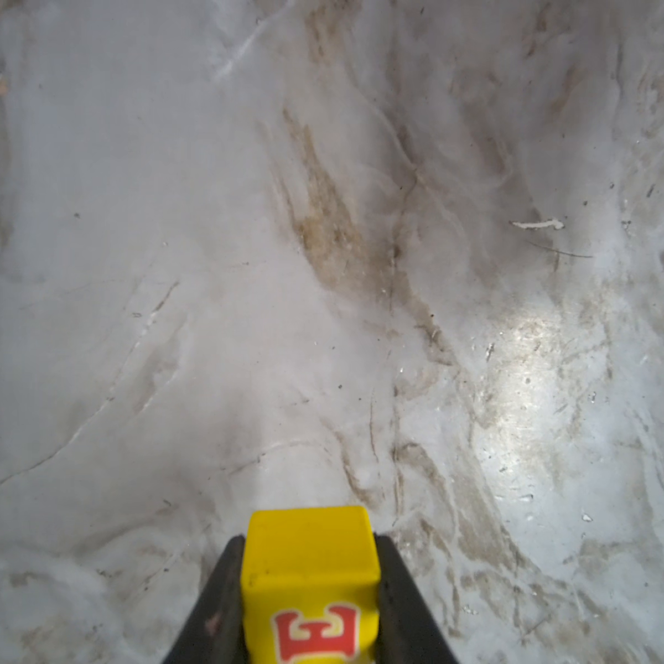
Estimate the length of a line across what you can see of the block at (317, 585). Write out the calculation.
Physical span ≈ 2.8 cm
Edges: (240, 585), (377, 585)
Span in pixels = 377 - 240 = 137 px
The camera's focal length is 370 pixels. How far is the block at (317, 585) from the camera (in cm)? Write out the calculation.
Distance = focal length × physical span / span in pixels = 370 × 2.8 / 137 = 7.6 cm
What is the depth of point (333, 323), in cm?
13.3
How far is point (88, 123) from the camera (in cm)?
12.0
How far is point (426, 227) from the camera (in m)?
0.13
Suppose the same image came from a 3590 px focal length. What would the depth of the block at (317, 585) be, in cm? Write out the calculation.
Distance = focal length × physical span / span in pixels = 3590 × 2.8 / 137 = 73.4 cm
